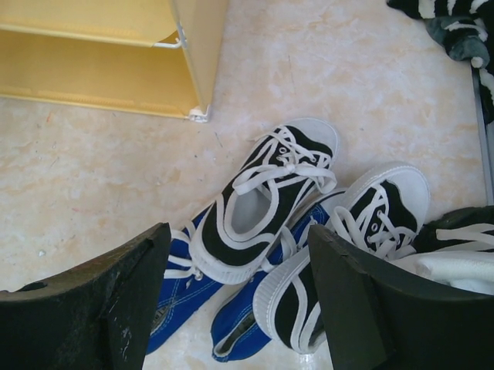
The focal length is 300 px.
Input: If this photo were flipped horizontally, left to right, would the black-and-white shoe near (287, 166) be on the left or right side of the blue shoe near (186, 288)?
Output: Left
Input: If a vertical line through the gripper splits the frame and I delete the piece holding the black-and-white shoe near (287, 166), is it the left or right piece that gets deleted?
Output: Right
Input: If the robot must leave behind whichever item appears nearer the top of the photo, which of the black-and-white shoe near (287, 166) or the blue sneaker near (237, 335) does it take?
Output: The blue sneaker
